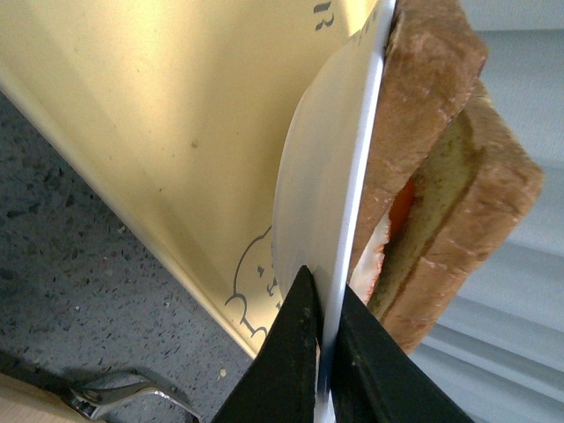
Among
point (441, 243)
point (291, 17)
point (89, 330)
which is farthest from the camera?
point (291, 17)

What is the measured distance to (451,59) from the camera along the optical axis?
8.0 centimetres

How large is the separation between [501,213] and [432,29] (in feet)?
0.166

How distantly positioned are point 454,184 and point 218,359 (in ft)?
0.525

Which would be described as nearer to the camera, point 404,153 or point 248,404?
point 248,404

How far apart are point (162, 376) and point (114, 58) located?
0.440 feet

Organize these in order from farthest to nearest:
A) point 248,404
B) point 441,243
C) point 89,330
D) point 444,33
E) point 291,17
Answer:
point 291,17
point 89,330
point 441,243
point 444,33
point 248,404

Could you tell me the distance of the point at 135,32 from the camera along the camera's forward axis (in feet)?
0.349

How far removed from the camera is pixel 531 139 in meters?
0.273

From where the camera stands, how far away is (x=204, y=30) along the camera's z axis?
0.427 ft

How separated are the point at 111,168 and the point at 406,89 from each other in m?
0.088

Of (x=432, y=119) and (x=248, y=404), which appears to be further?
(x=432, y=119)

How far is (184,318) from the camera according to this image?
0.164m

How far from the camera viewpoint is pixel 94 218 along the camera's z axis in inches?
4.42

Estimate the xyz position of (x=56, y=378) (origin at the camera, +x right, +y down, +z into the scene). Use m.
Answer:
(-0.073, 0.053, 0.113)

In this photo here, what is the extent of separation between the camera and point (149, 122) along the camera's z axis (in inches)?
4.64

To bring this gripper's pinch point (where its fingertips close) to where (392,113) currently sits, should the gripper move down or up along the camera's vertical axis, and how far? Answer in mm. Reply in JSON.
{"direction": "up", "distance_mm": 43}

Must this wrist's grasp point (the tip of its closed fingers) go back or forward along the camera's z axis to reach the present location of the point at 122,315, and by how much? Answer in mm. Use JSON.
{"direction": "forward", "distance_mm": 30}

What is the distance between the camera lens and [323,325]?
7.8 centimetres

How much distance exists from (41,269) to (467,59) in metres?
0.126

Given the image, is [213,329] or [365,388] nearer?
[365,388]

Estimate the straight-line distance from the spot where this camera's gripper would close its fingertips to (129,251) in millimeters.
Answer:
70

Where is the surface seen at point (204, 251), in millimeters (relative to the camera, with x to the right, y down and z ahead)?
(-35, 16, 158)

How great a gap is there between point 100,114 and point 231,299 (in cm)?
11.8

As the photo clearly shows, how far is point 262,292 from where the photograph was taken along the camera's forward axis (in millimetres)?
217

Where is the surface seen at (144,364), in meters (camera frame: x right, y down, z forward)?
(-0.058, 0.063, 0.149)

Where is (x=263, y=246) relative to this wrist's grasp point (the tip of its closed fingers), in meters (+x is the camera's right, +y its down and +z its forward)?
(-0.021, -0.001, 0.101)
